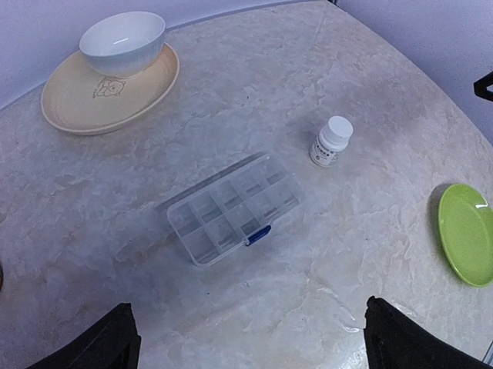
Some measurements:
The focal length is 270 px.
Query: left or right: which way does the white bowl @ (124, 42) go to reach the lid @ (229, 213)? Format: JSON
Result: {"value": "right"}
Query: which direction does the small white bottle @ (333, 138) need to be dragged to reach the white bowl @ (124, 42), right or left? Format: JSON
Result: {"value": "left"}
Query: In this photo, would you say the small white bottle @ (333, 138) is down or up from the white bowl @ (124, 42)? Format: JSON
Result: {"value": "down"}
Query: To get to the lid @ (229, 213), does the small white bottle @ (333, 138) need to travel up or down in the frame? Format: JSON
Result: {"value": "down"}
